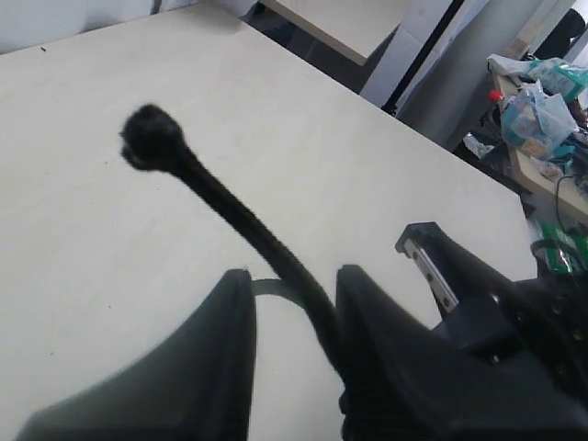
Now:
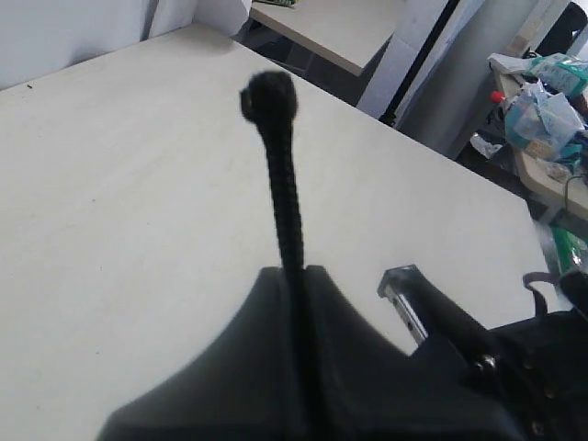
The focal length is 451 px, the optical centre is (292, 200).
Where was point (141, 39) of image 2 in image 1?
[152, 12]
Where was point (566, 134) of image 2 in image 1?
[560, 135]
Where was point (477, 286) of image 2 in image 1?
hidden
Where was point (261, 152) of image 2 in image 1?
[267, 130]
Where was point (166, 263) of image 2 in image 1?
[176, 227]
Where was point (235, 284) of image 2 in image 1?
[242, 252]
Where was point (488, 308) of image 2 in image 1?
hidden
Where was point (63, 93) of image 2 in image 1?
[76, 58]
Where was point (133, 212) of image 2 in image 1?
[145, 177]
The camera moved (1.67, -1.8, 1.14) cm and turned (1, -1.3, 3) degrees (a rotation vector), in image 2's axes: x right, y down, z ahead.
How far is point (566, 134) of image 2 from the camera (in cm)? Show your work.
In image 1: (560, 135)
Lens distortion: small
With the camera's turn undone = (560, 135) rotated by (-1, 1.3, -3) degrees = (570, 128)
Parallax in y = 128 − 134 = -6 px, too small to triangulate
Depth ≈ 117.0 cm
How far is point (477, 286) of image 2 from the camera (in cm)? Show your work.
In image 1: hidden, so can't triangulate
Depth ≈ 55.1 cm
